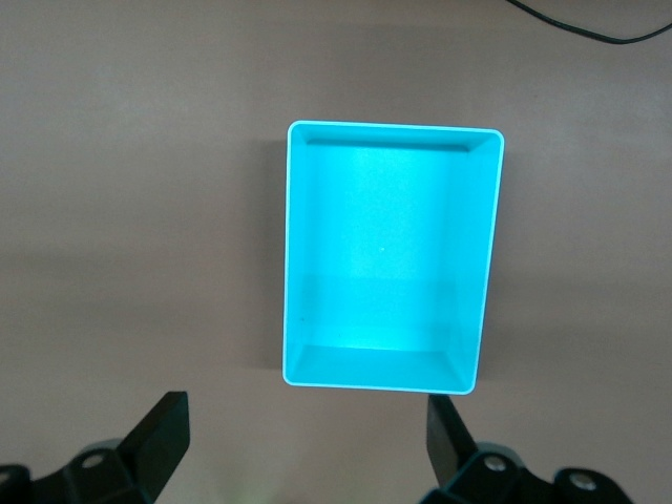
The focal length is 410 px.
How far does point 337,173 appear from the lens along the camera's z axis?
54.7cm

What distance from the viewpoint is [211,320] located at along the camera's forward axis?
0.586 meters

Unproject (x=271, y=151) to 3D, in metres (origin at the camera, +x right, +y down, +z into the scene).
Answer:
(-0.090, -0.137, 0.544)

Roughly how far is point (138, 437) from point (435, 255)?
1.599 feet

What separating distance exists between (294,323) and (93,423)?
37.4 centimetres

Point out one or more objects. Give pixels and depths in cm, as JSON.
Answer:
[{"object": "bin", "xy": [394, 128], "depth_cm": 43.9}]

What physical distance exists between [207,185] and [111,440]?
39.9 centimetres

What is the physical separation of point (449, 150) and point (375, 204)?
121 millimetres

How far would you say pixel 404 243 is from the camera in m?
0.560

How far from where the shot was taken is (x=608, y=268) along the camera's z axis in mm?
558

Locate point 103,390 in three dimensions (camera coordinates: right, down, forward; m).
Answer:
(-0.356, 0.207, 0.610)

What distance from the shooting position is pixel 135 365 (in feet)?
1.975

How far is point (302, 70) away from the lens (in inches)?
20.69

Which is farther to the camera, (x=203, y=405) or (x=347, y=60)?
(x=203, y=405)

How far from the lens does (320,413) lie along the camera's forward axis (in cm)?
60.4

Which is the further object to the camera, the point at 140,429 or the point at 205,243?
the point at 205,243

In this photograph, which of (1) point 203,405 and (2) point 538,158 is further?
(1) point 203,405

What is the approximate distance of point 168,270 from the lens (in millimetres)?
576
